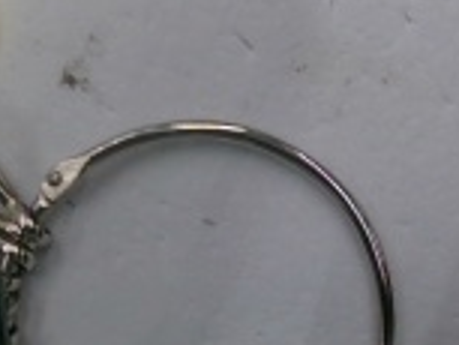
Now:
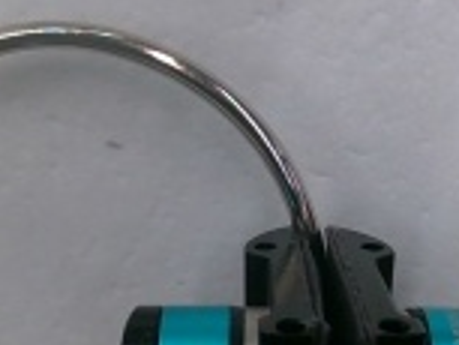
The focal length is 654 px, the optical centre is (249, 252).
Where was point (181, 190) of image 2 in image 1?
[262, 257]
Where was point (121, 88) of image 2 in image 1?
[216, 178]
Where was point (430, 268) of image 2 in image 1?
out of view
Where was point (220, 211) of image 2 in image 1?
[293, 273]
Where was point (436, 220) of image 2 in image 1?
out of view
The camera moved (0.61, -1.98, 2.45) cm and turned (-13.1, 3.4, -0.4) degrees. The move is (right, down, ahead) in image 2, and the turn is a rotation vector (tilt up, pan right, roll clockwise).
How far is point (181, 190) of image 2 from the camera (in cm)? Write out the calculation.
Match in image 1: (262, 257)
Lens distortion: small
Corrected for the turn = (262, 257) rotated by (13.1, -3.4, 0.4) degrees = (223, 105)
Disparity in y = 105 - 190 = -85 px
Pixels from centre = 105 - 252 = -147 px
Depth = (focal length × move down - pixels from centre × move ahead) / disparity = (654 × (-1.98) - (-147) × 2.45) / (-85) = (-1294.92 - (-360.15)) / (-85) = -934.77 / (-85) = 11.0 cm
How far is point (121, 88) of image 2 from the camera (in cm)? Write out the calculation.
Match in image 1: (216, 178)
Lens distortion: small
Corrected for the turn = (216, 178) rotated by (13.1, -3.4, 0.4) degrees = (175, 18)
Disparity in y = 18 - 88 = -70 px
Pixels from centre = 18 - 252 = -234 px
Depth = (focal length × move down - pixels from centre × move ahead) / disparity = (654 × (-1.98) - (-234) × 2.45) / (-70) = (-1294.92 - (-573.3)) / (-70) = -721.62 / (-70) = 10.3 cm
